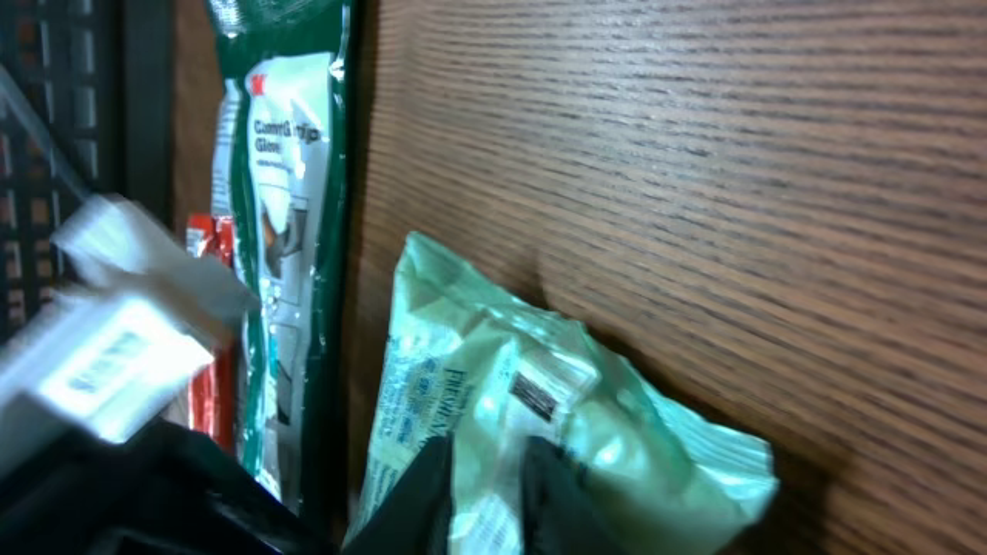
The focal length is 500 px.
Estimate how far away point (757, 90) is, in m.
0.078
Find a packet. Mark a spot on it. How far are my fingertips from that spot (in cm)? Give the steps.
Where the fingertips would meet: at (487, 460), depth ≈ 9.5 cm
Packet: at (501, 375), depth ≈ 9.7 cm
Forward = object depth - fingertip depth = 9.7 - 9.5 = 0.2 cm
Right of the fingertips ≈ 0.3 cm
Down from the fingertips ≈ -1.6 cm
Total distance = √(forward² + right² + down²) = √(0.2² + 0.3² + (-1.6)²) = 1.6 cm
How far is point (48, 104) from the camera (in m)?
0.324
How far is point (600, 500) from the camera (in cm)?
8.0
